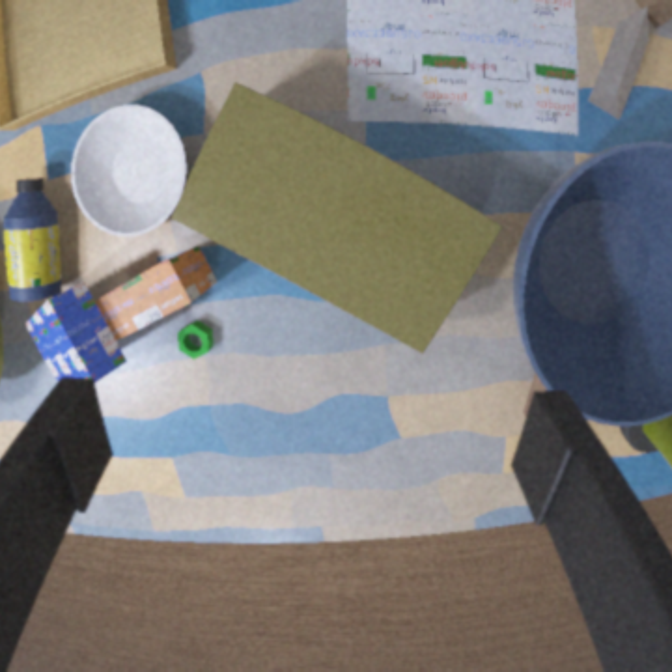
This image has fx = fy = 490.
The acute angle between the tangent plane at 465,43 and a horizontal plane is 0 deg.
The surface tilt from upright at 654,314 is 35 deg.
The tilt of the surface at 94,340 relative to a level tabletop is 56 deg.
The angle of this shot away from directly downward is 20 deg.
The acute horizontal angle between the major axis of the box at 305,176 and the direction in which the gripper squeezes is 26 deg.
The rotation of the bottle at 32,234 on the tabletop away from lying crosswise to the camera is 86 deg.
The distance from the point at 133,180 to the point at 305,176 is 197mm.
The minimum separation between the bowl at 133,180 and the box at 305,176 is 16mm.
